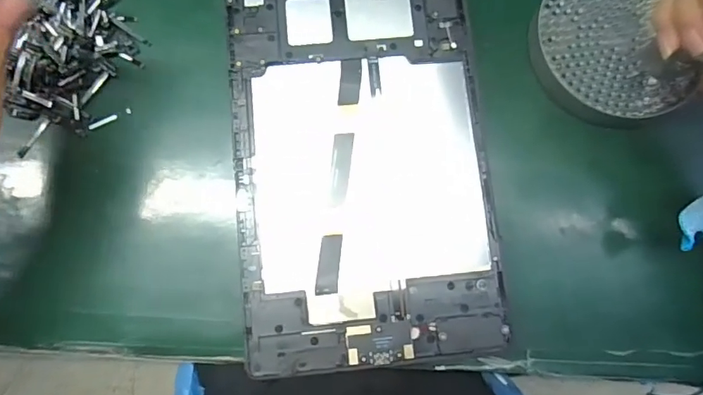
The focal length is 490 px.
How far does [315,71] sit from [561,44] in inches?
6.50

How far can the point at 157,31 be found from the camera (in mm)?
329

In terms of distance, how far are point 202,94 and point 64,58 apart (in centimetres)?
8.8

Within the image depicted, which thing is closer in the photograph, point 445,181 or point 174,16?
point 445,181

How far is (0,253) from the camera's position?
313mm

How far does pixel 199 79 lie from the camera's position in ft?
1.070

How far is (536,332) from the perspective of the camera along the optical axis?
1.001 ft

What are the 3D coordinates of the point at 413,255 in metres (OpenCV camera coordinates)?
(0.036, 0.034, 0.287)

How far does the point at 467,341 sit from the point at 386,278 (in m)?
0.057

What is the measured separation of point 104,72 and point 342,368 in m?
0.240

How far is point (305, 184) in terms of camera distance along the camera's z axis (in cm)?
29.2

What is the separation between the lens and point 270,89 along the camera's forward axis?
299 millimetres

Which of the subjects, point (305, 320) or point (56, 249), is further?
point (56, 249)

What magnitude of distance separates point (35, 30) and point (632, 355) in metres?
0.429

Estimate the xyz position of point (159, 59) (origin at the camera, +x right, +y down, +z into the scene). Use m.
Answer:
(-0.128, -0.092, 0.327)

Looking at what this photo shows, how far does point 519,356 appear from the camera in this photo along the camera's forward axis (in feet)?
0.996

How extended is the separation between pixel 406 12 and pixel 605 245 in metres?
0.207

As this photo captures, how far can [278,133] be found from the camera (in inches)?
11.66

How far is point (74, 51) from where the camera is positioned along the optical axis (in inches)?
12.46

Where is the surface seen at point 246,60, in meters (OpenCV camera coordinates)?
(-0.065, -0.084, 0.299)

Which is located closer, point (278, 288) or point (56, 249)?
point (278, 288)
